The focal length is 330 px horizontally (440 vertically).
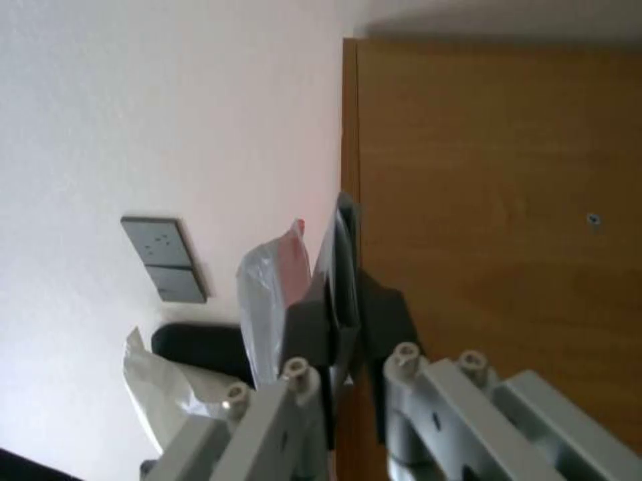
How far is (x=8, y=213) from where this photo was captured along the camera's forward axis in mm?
499

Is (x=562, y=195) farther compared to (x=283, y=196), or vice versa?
(x=283, y=196)

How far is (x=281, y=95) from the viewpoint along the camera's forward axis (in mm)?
334

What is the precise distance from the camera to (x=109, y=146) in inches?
15.61

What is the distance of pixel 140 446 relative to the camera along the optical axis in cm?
117.6

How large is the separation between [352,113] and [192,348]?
0.573 metres

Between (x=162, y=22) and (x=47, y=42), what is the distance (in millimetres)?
126

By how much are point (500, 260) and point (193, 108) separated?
31.6 cm

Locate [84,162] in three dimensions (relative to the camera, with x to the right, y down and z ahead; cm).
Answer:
(-30.8, -7.6, 41.8)

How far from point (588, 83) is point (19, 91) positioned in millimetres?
561

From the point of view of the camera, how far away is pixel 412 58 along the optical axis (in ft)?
0.916

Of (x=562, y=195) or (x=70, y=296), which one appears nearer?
(x=562, y=195)

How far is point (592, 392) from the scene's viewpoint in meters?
0.152

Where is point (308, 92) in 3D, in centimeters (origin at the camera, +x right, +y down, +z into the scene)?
(-1.4, -11.3, 32.9)

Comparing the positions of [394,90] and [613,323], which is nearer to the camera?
[613,323]

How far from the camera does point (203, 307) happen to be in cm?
63.6

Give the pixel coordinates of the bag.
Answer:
[267, 294]

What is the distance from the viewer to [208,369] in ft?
2.244
